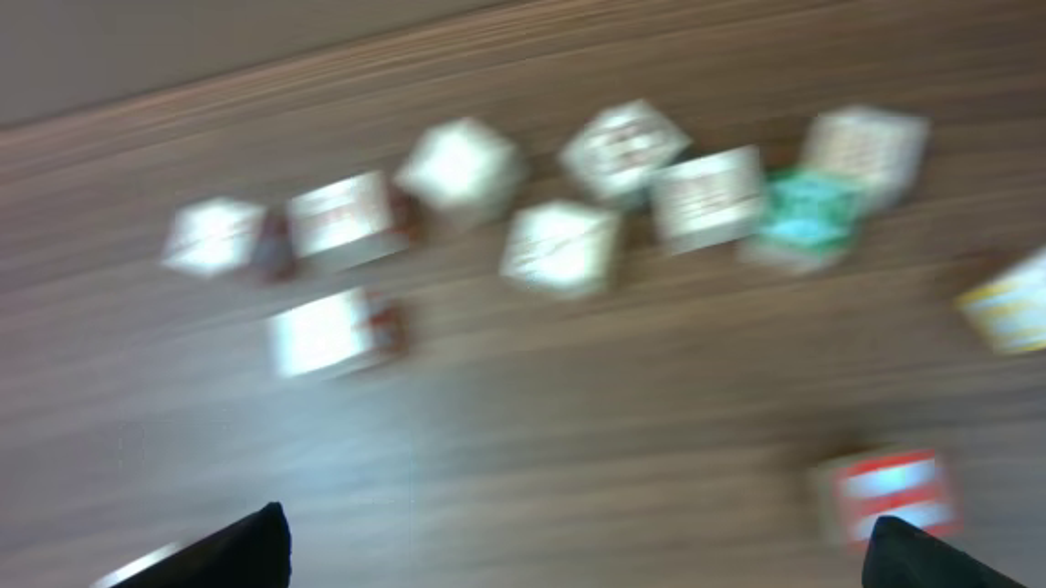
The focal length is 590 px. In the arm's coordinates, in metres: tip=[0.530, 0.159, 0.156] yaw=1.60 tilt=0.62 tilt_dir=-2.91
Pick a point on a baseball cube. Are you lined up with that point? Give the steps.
Baseball cube: at (707, 190)
Spot straight below the gripper: (632, 474)
Error right in the picture ≈ 0.032 m
Error up in the picture ≈ 0.114 m
Picture right, in the arm's axes = (cos(yaw), sin(yaw)) = (cos(1.60), sin(1.60)) = (-0.029, 1.000)
Picture up, in the arm's axes = (-sin(yaw), cos(yaw)) = (-1.000, -0.029)
Move = error right × picture right + error up × picture up = 0.032 × (-0.029, 1.000) + 0.114 × (-1.000, -0.029) = (-0.115, 0.029) m
New position = tip + move = (0.530, 0.159) + (-0.115, 0.029) = (0.415, 0.188) m
Length of the move = √((-0.115)² + 0.029²) = 0.119 m
Lined up (within 0.02 m)? 0.119 ≥ 0.02, so no
